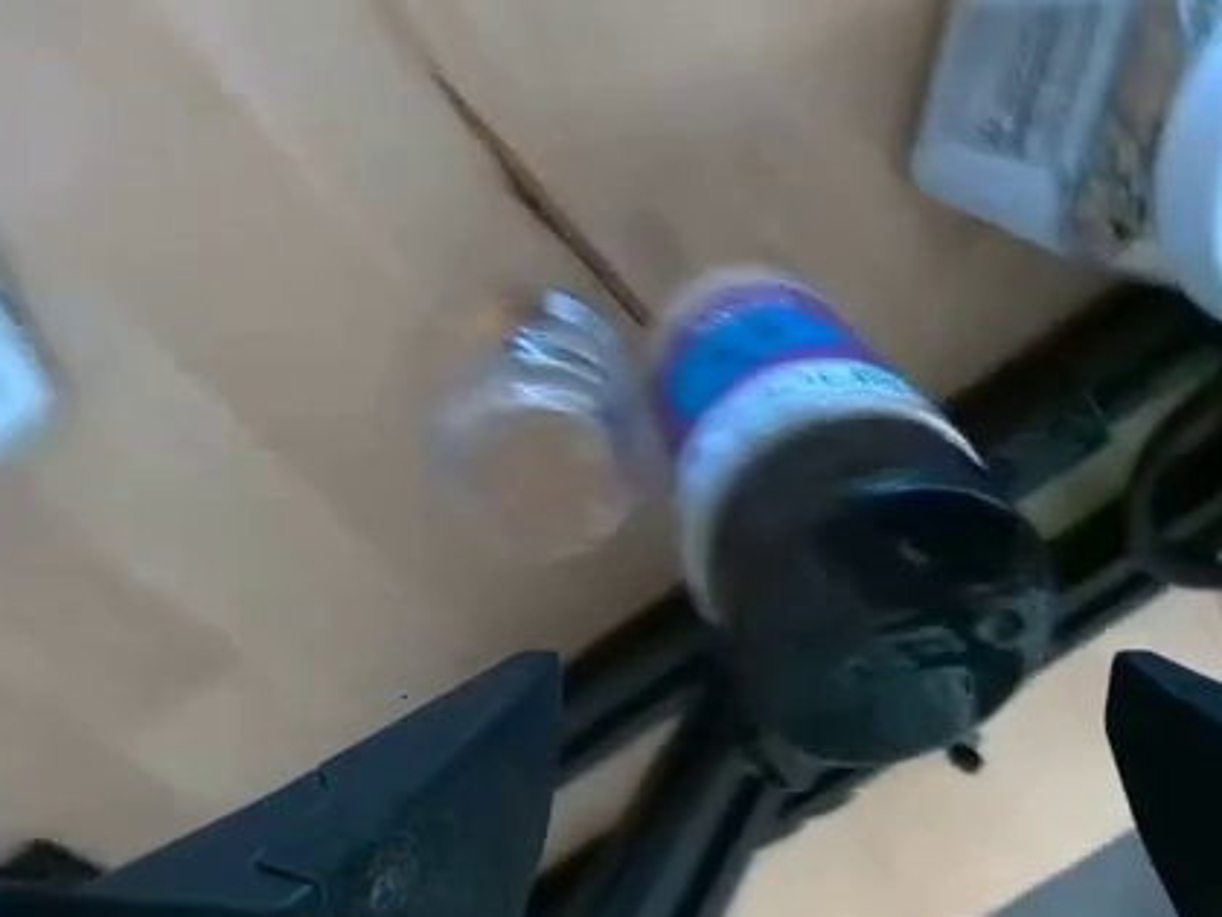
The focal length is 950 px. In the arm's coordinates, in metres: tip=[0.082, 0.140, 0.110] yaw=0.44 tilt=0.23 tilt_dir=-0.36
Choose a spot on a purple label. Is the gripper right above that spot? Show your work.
Purple label: at (763, 324)
Going straight down, the gripper lands at: (815, 617)
Offset right in the picture: about 0.004 m
Offset up in the picture: about 0.018 m
Picture right, in the arm's axes = (cos(yaw), sin(yaw)) = (cos(0.44), sin(0.44)) = (0.905, 0.426)
Picture up, in the arm's axes = (-sin(yaw), cos(yaw)) = (-0.426, 0.905)
Move = offset right * picture right + offset up * picture up = 0.004 * (0.905, 0.426) + 0.018 * (-0.426, 0.905) = (-0.004, 0.018) m
Target = tip + move = (0.082, 0.140) + (-0.004, 0.018) = (0.078, 0.158) m
Distance to move = sqrt((-0.004)^2 + 0.018^2) = 0.018 m
Lined up (within 0.02 m)? 0.018 < 0.02, so yes
